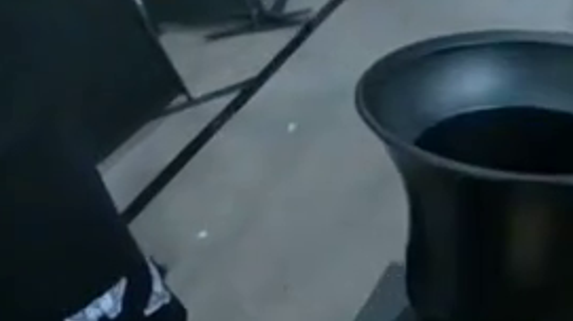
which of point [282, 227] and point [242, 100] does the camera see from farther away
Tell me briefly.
Point [242, 100], by depth.
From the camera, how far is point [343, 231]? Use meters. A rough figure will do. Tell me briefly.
About 1.8 m.
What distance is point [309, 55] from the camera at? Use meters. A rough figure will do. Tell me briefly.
The depth is 2.6 m.
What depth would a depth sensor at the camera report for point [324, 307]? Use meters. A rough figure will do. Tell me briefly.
Somewhere near 1.6 m.
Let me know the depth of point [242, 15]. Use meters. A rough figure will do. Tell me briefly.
It's roughly 3.0 m from the lens.
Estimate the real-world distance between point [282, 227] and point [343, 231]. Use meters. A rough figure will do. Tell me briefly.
About 0.2 m, straight-line.
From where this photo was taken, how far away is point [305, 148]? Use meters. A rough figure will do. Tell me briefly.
2.1 m or so.
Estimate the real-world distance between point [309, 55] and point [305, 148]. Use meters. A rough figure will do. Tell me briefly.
Roughly 0.6 m.
